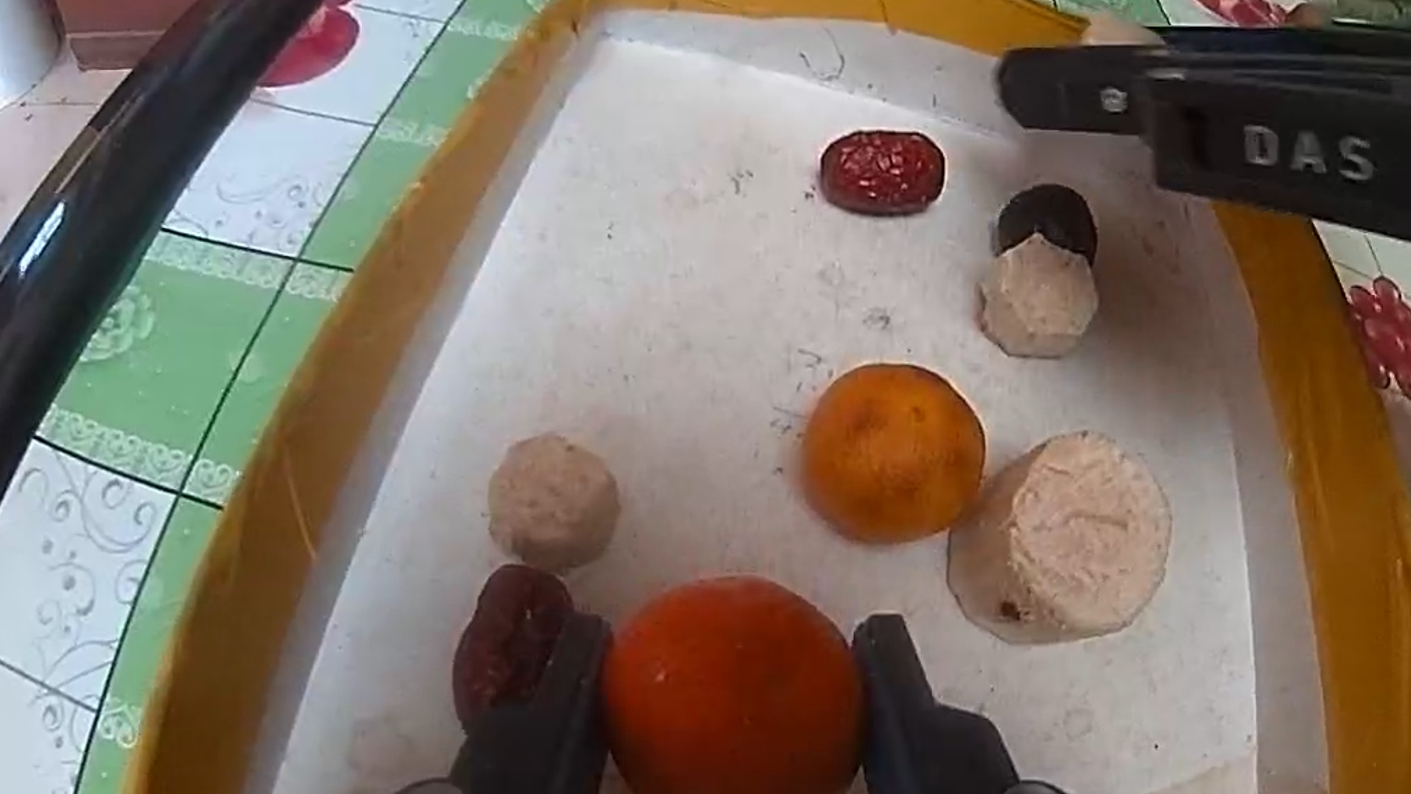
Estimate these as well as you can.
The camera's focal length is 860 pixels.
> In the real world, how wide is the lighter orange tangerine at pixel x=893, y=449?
33 millimetres
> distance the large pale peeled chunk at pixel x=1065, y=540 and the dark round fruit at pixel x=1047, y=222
85 millimetres
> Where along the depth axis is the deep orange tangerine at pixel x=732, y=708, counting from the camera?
93 millimetres
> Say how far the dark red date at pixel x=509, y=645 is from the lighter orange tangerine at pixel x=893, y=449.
68 millimetres
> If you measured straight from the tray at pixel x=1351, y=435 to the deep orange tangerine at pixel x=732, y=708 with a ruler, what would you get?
139 millimetres
